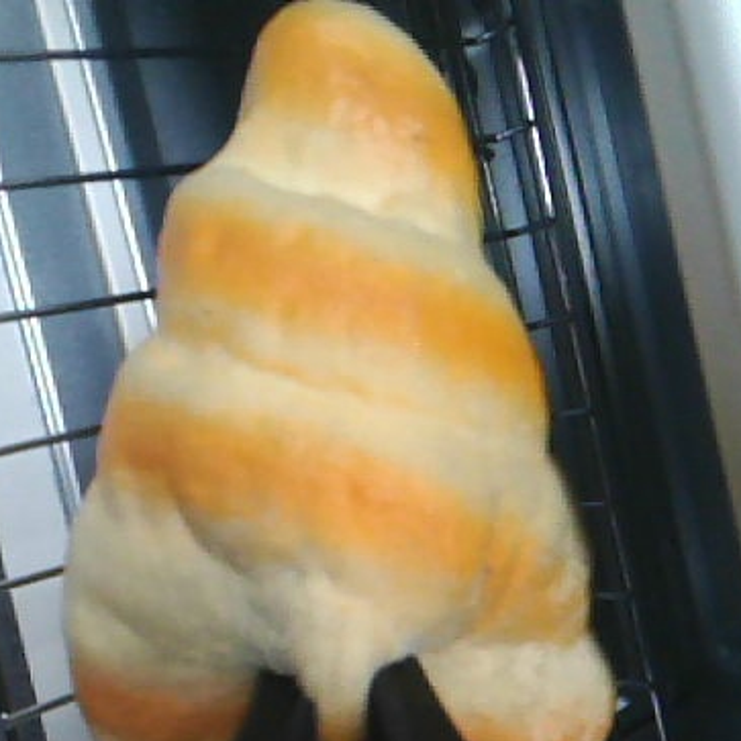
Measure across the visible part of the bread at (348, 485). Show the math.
True span ≈ 6.4 cm
Edge pixels: (71, 554), (548, 436)
Apparent span = √((548 - 71)² + (554 - 436)²) = 491 px
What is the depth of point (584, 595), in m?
0.13
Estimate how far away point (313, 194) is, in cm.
13.0
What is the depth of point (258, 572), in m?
0.11
